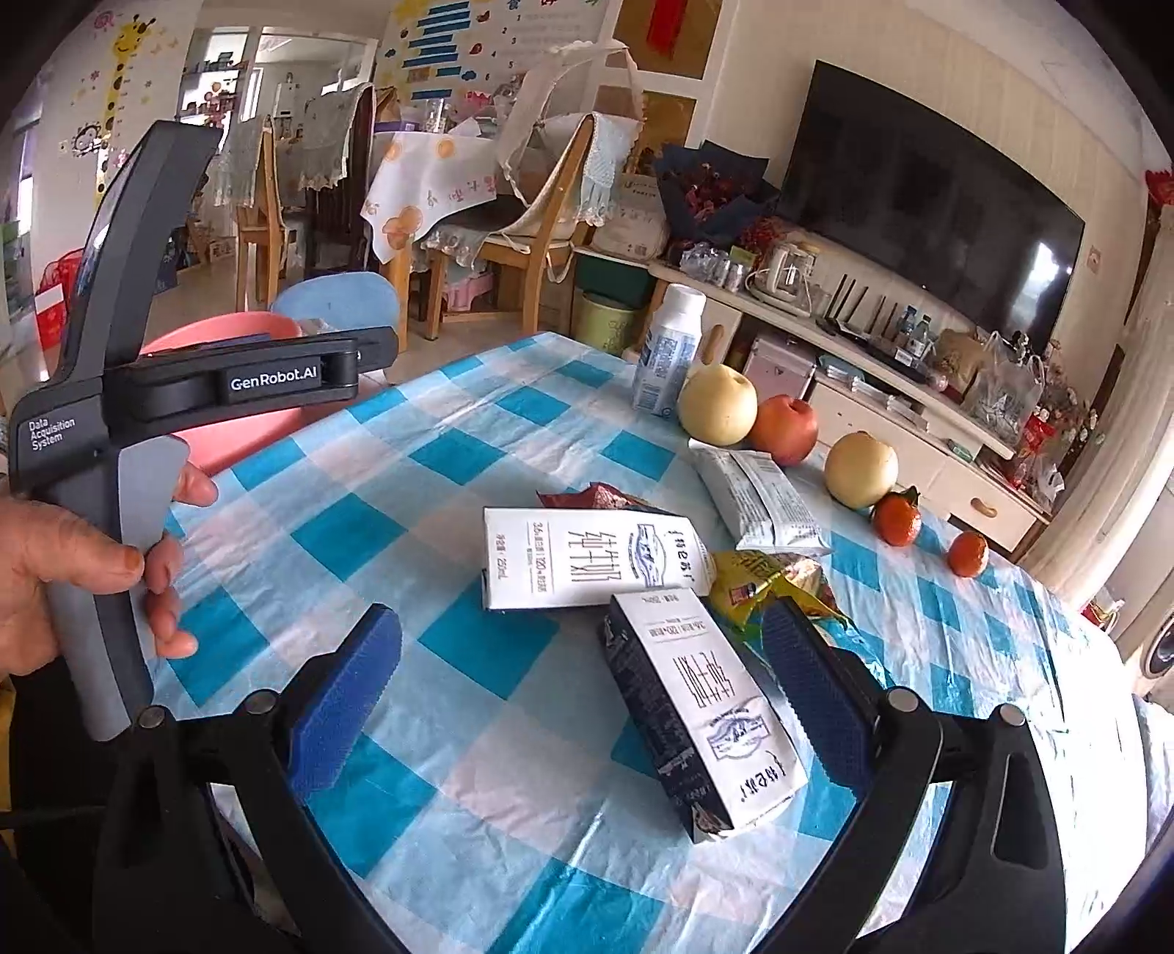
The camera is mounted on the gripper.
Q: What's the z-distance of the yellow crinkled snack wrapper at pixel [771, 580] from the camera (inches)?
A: Roughly 9.6 in
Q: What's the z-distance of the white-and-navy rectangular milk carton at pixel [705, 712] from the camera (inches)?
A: Roughly 7.0 in
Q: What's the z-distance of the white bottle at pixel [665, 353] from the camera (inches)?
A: Roughly 16.7 in
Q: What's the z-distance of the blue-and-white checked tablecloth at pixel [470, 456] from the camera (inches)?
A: Roughly 13.5 in
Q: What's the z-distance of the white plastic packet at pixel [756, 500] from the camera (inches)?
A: Roughly 13.5 in
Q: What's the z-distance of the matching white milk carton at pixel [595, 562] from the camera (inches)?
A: Roughly 9.4 in
